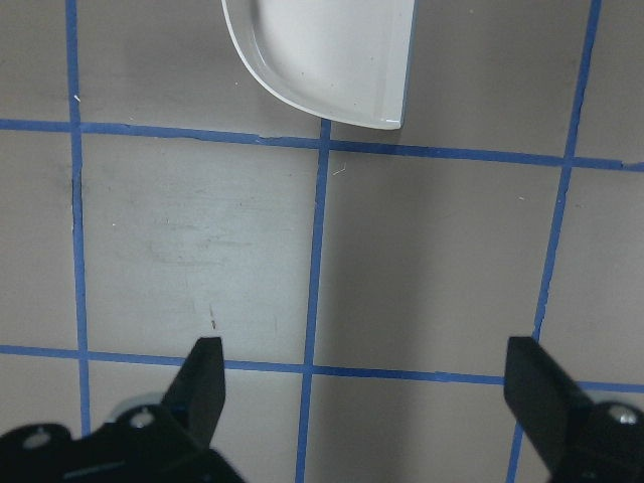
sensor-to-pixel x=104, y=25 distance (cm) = 44.0
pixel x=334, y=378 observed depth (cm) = 48.7
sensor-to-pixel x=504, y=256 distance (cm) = 47.4
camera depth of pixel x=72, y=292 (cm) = 47.3
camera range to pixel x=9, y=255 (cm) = 46.7
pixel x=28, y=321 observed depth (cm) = 47.6
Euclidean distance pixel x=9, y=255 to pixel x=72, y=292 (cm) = 7.2
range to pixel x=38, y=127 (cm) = 45.2
